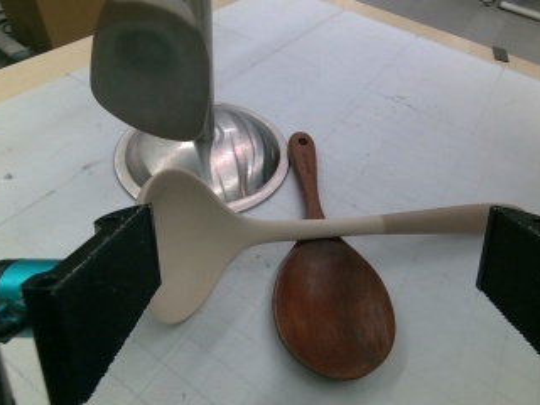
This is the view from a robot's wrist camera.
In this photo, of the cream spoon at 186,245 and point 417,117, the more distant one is point 417,117.
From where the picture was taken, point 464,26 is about 221 cm away.
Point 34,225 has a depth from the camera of 26 cm.
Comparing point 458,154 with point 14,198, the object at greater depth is point 458,154.
